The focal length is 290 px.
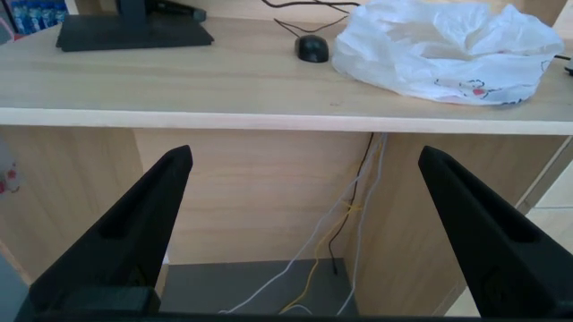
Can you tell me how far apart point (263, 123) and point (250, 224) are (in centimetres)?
84.0

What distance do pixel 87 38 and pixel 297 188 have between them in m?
0.712

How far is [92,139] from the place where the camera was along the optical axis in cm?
61.2

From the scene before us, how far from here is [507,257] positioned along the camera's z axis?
3.10 inches

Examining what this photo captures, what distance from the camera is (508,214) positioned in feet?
0.295

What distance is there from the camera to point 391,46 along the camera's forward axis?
0.324 metres

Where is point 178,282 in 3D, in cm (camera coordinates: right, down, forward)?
(-40.6, 43.8, 115.1)

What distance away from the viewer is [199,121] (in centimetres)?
30.8

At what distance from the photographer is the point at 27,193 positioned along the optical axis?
1.481 ft

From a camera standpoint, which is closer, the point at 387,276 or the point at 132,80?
the point at 132,80

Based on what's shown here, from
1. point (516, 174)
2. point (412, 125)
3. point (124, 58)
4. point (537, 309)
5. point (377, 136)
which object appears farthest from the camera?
point (377, 136)

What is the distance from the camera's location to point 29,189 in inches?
17.92

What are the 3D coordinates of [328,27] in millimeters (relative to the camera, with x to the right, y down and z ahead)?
(104, -327, 662)

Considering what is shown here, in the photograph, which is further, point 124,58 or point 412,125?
point 124,58

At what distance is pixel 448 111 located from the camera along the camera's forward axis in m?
0.352

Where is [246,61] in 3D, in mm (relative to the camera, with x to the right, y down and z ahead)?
(-56, -170, 454)

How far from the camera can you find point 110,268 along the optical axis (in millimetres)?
71

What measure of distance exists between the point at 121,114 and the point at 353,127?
0.244m

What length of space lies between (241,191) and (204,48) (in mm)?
582

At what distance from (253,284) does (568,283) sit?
1185mm

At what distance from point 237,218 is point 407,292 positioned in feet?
1.983

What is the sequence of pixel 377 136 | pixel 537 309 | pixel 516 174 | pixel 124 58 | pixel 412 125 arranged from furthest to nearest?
pixel 377 136, pixel 516 174, pixel 124 58, pixel 412 125, pixel 537 309

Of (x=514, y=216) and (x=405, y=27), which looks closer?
(x=514, y=216)
